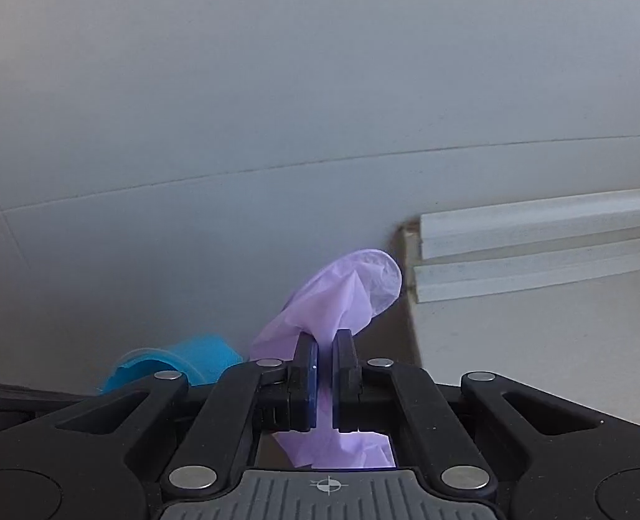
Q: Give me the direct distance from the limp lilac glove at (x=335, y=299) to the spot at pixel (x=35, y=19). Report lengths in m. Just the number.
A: 0.260
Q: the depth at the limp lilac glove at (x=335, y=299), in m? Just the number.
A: 0.136
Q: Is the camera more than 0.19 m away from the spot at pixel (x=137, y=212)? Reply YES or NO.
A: YES
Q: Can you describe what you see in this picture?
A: A black gripper holds a limp, thin purple item in front of a plain pale surface, with a bright blue object to the left and a pale, ridged-edged object to the right.
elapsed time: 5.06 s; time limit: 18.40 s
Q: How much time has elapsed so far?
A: 5.06 s
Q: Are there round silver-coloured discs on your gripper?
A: Yes, there are several on its black parts.
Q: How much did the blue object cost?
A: Can't tell from the photo.
